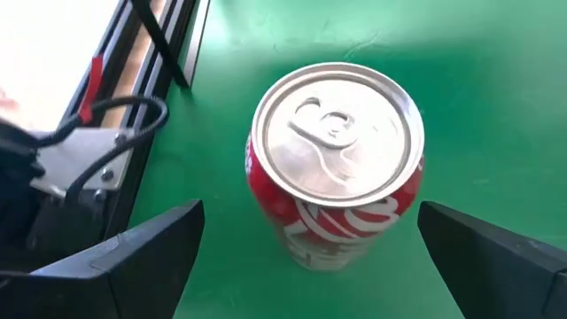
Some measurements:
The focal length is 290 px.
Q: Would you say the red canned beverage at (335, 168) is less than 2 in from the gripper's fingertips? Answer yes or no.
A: yes
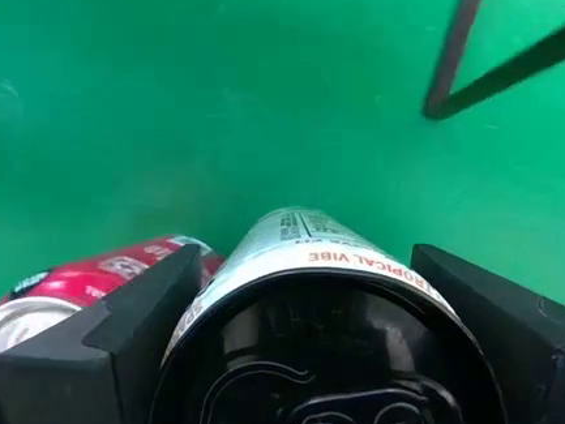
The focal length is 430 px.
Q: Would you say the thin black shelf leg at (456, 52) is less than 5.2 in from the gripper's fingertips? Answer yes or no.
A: no
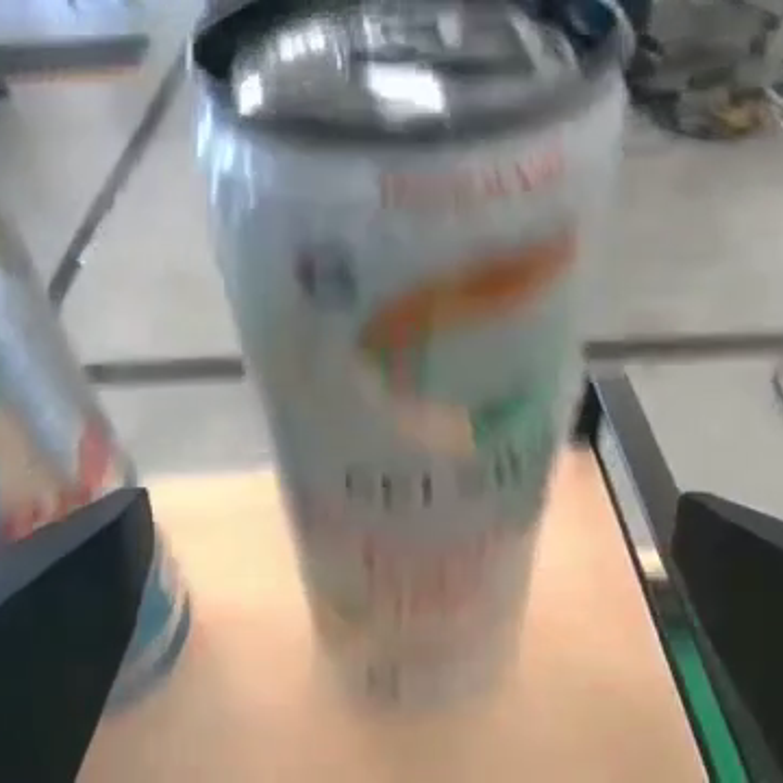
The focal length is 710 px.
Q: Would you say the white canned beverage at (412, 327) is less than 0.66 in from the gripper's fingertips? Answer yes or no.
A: no
